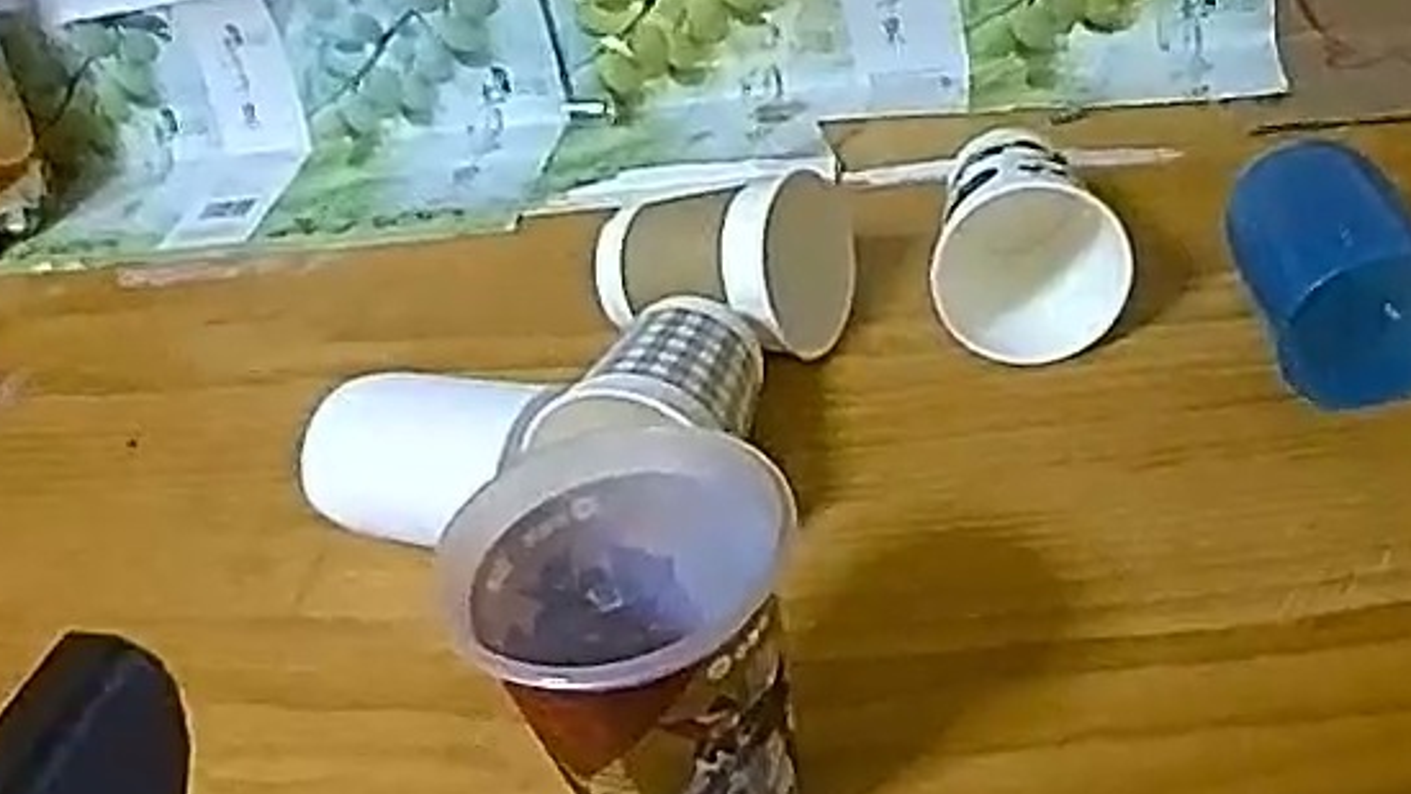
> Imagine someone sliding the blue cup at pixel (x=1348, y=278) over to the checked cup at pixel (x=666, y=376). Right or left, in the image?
Left
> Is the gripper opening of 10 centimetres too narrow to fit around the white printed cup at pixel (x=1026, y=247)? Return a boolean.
False
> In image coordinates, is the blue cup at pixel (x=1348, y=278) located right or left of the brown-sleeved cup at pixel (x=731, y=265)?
Right
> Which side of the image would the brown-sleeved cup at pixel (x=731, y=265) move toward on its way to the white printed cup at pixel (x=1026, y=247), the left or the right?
Right
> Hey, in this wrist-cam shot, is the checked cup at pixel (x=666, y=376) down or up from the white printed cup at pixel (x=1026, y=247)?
Down
